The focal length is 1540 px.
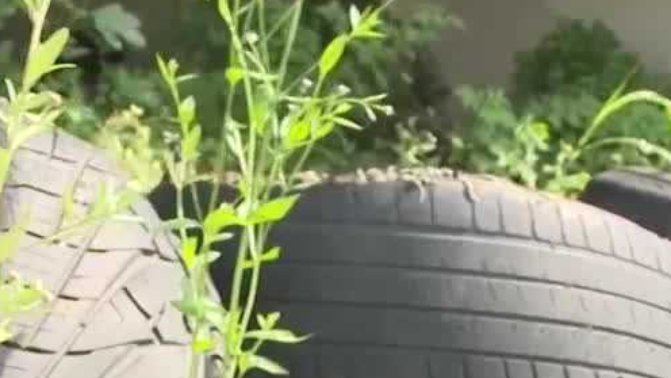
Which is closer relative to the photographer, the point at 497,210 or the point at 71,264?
the point at 71,264

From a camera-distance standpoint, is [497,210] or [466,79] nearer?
[497,210]

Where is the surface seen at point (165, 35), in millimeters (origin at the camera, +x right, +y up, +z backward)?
(-740, 666, -6721)

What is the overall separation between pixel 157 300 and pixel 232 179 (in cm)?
43

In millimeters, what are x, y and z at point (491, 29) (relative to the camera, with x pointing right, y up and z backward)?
(721, 737, -7172)

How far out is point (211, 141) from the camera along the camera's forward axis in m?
4.82

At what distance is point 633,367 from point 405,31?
12.7ft

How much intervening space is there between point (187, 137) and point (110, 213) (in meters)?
0.11

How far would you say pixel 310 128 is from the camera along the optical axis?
4.30ft

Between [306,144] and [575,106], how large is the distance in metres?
4.30

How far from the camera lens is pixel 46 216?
1666mm

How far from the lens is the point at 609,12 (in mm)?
6709

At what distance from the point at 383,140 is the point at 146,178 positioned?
320cm

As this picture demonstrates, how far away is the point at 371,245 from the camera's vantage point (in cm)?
199

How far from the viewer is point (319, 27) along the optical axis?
618 cm

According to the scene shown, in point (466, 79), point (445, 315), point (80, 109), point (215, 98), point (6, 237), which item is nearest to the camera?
point (6, 237)

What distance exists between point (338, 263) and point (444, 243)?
14 centimetres

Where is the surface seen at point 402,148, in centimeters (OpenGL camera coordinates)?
(20, 12, -463)

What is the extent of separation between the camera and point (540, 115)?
5.48 m

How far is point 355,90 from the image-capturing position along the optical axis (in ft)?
18.5

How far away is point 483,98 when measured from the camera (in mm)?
5519

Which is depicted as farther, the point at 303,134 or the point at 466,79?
the point at 466,79

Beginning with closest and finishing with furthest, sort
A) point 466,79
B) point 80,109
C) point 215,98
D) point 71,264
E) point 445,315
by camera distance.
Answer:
point 71,264 → point 445,315 → point 80,109 → point 215,98 → point 466,79
